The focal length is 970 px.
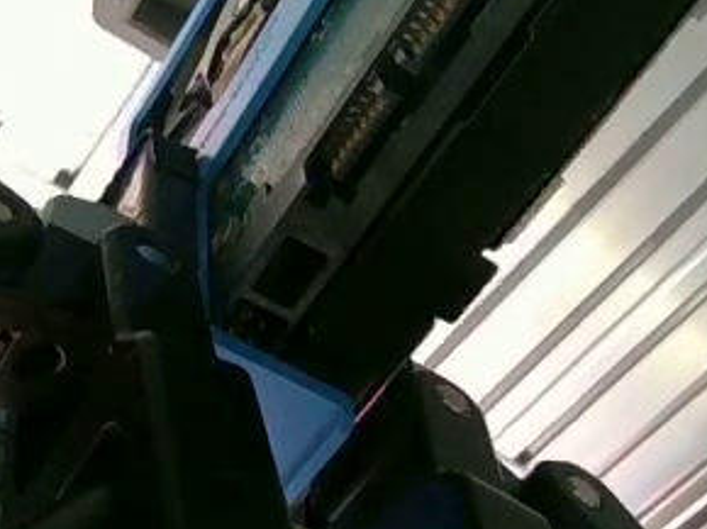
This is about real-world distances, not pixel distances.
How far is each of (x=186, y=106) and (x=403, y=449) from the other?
4.23 inches

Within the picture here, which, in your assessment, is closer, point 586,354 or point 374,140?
point 374,140

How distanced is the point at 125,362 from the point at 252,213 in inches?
1.83

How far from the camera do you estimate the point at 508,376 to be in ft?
1.65

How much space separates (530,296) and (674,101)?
4.20 inches

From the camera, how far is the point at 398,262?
0.13 meters

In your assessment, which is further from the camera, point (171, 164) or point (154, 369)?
point (171, 164)

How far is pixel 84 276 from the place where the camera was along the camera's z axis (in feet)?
0.39

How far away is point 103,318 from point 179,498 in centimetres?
3.7

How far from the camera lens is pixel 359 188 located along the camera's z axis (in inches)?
5.08

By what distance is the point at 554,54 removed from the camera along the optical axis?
4.82 inches

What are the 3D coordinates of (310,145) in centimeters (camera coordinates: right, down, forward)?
(-0.6, -1.6, 13.1)

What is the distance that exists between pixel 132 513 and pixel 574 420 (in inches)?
18.13

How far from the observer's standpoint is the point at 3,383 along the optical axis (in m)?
0.11

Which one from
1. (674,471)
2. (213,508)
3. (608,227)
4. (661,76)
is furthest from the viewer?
(674,471)

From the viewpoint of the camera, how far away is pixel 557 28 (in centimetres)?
12.1

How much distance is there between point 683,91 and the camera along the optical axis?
1.443 feet

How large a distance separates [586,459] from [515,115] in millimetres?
437

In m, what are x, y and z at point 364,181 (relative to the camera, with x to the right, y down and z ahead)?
(0.001, -0.011, 0.129)

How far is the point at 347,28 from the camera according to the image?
0.460 feet

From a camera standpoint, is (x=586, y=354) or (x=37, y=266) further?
(x=586, y=354)

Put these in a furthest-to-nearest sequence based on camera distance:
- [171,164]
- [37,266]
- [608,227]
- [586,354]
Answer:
[586,354] → [608,227] → [171,164] → [37,266]

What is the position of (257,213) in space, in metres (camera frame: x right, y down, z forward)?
(-0.014, -0.007, 0.138)
